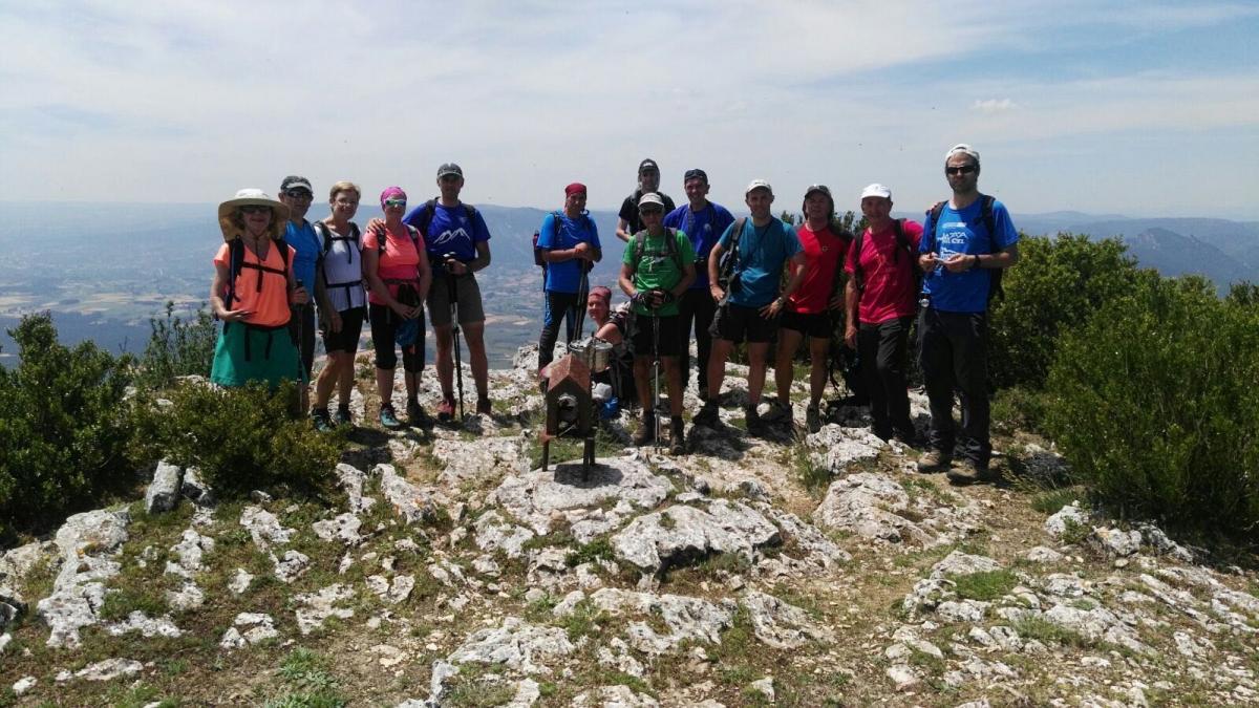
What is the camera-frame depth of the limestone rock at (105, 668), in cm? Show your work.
Edges: (75, 676), (142, 664)
Actual size across the view ~ 37.7 cm
Size in pixels = sqrt((142 - 75)**2 + (676 - 664)**2) = 68 px
Focal length ~ 720 px
Depth = focal length * actual size / size in pixels = 720 * 37.7 / 68 = 399.2 cm
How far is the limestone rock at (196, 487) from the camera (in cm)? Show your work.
Edges: (184, 469), (214, 506)
Actual size across the view ~ 37.3 cm
Size in pixels = sqrt((214 - 184)**2 + (506 - 469)**2) = 48 px
Depth = focal length * actual size / size in pixels = 720 * 37.3 / 48 = 559.5 cm
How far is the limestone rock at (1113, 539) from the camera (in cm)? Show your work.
Edges: (1090, 536), (1142, 545)
Actual size across the view ~ 38.4 cm
Size in pixels = sqrt((1142 - 1090)**2 + (545 - 536)**2) = 53 px
Depth = focal length * actual size / size in pixels = 720 * 38.4 / 53 = 521.7 cm
